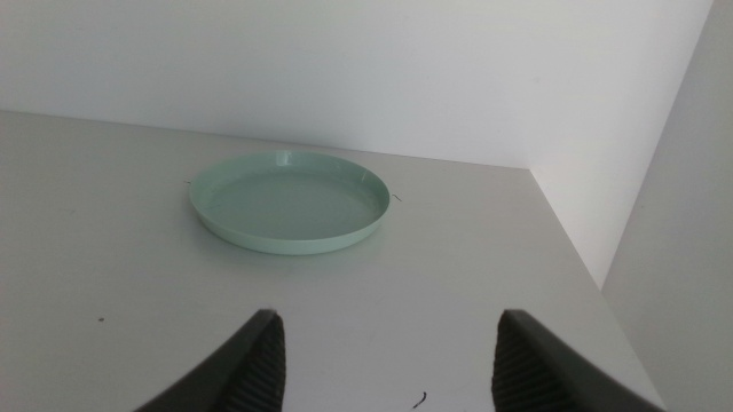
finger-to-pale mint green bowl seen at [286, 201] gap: 15 inches
